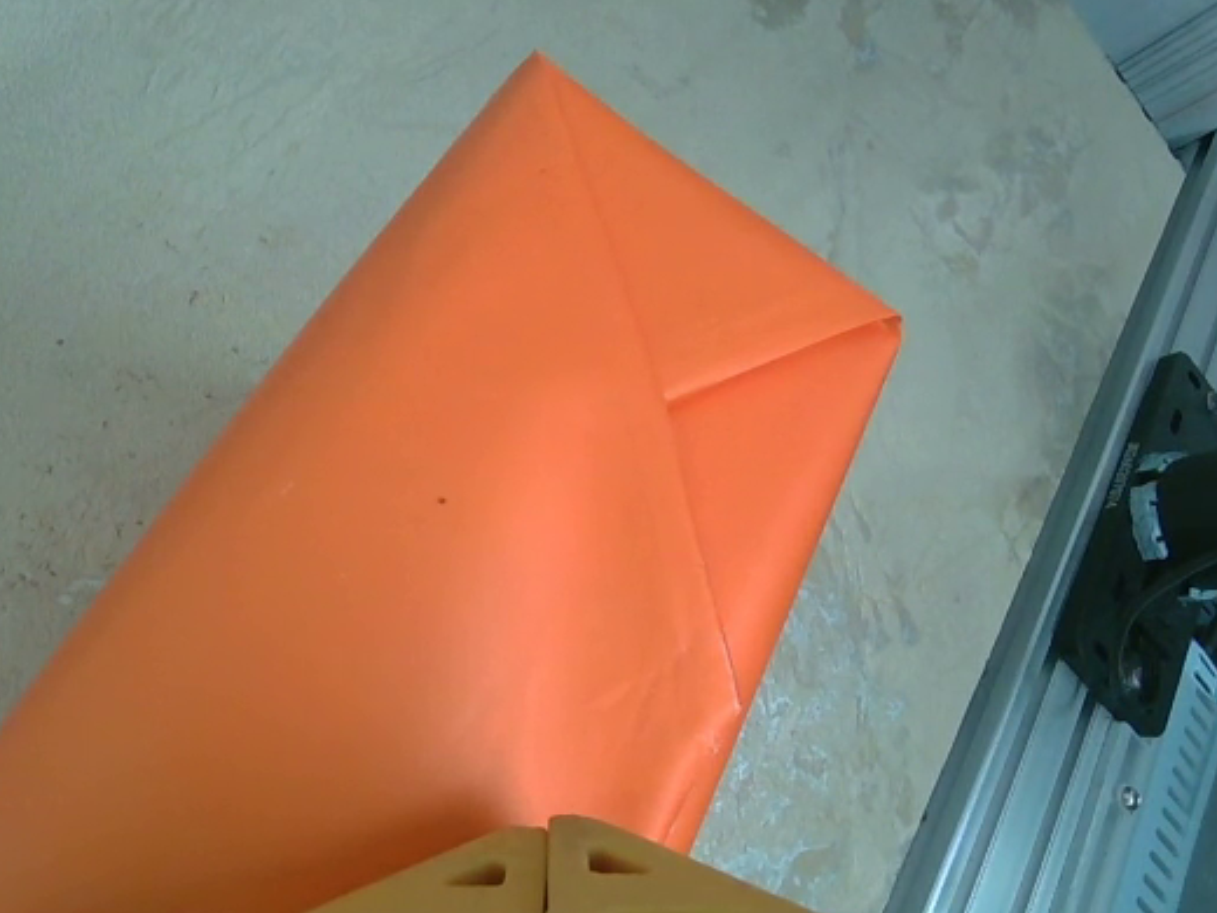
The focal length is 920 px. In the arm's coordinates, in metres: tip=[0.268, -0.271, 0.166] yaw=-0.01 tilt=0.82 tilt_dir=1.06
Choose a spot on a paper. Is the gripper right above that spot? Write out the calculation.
Paper: at (427, 581)
Going straight down, the gripper lands at: (259, 794)
Offset right in the image ≈ -0.014 m, after correcting for the viewing angle (in raw pixels, the point is right of the landing spot)
Offset up in the image ≈ 0.028 m
Image right, in the arm's axes = (cos(yaw), sin(yaw)) = (cos(-0.01), sin(-0.01)) = (1.000, -0.010)
Image up, in the arm's axes = (-sin(yaw), cos(yaw)) = (0.010, 1.000)
Move = offset right · image right + offset up · image up = -0.014 · (1.000, -0.010) + 0.028 · (0.010, 1.000) = (-0.014, 0.028) m
New position = tip + move = (0.268, -0.271) + (-0.014, 0.028) = (0.254, -0.243) m
Distance to move = √((-0.014)² + 0.028²) = 0.031 m
Lined up (within 0.02 m)? 0.031 ≥ 0.02, so no
